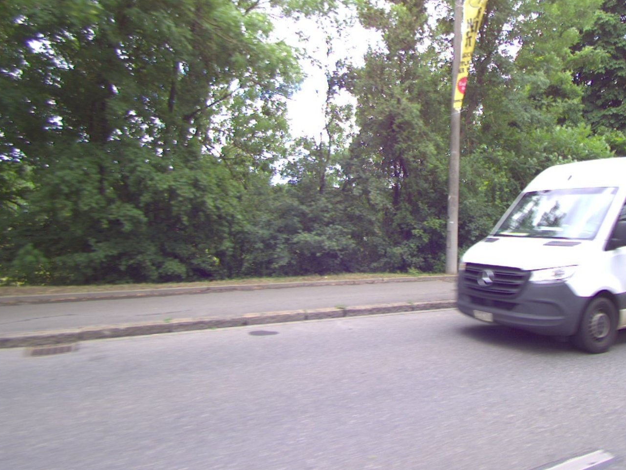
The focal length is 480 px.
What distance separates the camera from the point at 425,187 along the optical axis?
43.1 ft

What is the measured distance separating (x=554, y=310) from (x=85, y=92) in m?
11.1

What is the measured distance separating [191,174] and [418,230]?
20.0ft

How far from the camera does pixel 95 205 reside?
9.54 meters

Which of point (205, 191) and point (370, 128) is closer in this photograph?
point (205, 191)

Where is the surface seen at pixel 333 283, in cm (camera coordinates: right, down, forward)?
(43, 96, 981)

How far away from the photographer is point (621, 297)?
5.90 m

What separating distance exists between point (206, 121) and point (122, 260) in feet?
28.0

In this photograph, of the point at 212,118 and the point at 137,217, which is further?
the point at 212,118

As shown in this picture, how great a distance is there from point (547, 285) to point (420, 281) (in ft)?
14.0

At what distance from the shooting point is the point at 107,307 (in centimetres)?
724

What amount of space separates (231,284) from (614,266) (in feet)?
21.6

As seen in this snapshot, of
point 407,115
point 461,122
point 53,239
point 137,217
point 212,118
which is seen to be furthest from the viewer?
point 212,118

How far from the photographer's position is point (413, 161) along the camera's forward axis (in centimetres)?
1270

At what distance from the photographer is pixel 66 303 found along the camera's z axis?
758cm

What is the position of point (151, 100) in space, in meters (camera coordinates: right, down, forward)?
(-3.57, -2.87, 10.98)

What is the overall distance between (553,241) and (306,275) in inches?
210

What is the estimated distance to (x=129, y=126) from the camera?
11.3 m

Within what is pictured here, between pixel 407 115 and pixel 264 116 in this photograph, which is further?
pixel 264 116

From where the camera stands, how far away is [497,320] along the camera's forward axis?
7247mm

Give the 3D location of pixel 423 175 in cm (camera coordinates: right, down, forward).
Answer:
(323, -167, 1376)

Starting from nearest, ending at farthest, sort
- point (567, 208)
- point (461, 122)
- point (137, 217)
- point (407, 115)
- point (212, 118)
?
point (567, 208), point (137, 217), point (407, 115), point (461, 122), point (212, 118)

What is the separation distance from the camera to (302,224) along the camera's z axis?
41.4 feet
